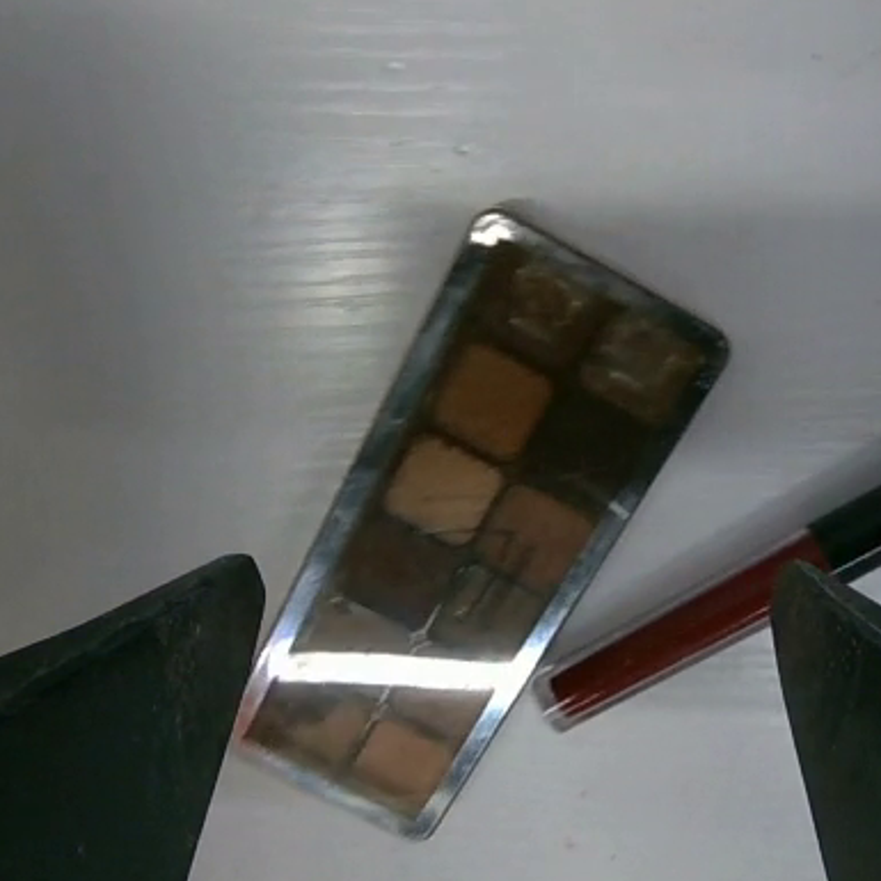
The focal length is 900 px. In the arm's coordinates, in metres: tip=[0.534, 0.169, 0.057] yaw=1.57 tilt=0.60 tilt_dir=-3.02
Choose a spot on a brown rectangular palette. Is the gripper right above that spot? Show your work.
Brown rectangular palette: at (554, 381)
Spot straight below the gripper: (531, 520)
Error right in the picture ~ 0.005 m
Error up in the picture ~ 0.028 m
Picture right, in the arm's axes = (cos(yaw), sin(yaw)) = (cos(1.57), sin(1.57)) = (0.001, 1.000)
Picture up, in the arm's axes = (-sin(yaw), cos(yaw)) = (-1.000, 0.001)
Move = error right * picture right + error up * picture up = 0.005 * (0.001, 1.000) + 0.028 * (-1.000, 0.001) = (-0.028, 0.005) m
Goal = tip + move = (0.534, 0.169) + (-0.028, 0.005) = (0.506, 0.174) m
Length of the move = sqrt((-0.028)**2 + 0.005**2) = 0.028 m
Lined up (within 0.02 m)? 0.028 >= 0.02, so no
